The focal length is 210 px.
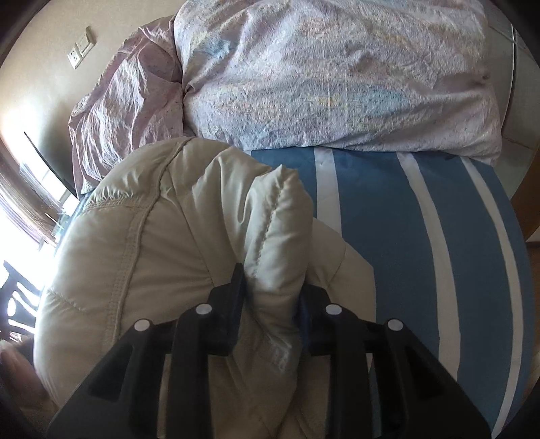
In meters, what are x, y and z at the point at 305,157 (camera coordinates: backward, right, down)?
(-0.293, 0.054, -0.093)

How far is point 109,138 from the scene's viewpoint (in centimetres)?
35.1

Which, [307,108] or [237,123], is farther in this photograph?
[237,123]

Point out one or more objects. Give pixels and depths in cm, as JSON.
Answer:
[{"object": "quilt", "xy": [338, 78], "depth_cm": 19.6}, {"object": "jacket", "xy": [142, 257], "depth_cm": 12.6}]

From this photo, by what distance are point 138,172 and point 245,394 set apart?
0.182 m

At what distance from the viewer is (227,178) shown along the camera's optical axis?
0.448 ft

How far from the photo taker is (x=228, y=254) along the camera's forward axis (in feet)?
0.413

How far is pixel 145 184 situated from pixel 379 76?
0.918 feet

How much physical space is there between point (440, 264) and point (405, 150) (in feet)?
0.581

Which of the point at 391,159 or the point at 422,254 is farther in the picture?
the point at 391,159

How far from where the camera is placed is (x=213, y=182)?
143mm

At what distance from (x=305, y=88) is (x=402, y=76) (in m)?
0.132

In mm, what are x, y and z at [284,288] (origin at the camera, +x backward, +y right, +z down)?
(-96, 8, 33)

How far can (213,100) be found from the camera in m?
0.285

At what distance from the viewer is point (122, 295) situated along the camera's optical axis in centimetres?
11.3

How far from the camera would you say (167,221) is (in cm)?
13.8

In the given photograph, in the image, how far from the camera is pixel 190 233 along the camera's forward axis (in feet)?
0.442
